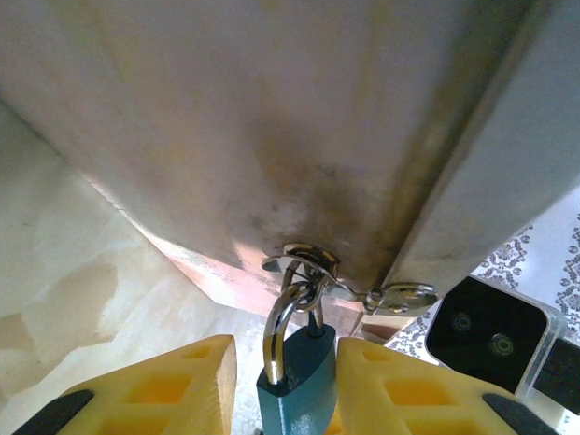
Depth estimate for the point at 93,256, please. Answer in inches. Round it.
4 in
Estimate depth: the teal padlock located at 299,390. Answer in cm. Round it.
9 cm
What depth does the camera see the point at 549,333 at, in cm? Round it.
14 cm
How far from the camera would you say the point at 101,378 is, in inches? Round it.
3 in
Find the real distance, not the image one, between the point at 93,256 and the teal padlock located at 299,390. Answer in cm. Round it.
6 cm
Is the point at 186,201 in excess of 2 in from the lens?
Yep
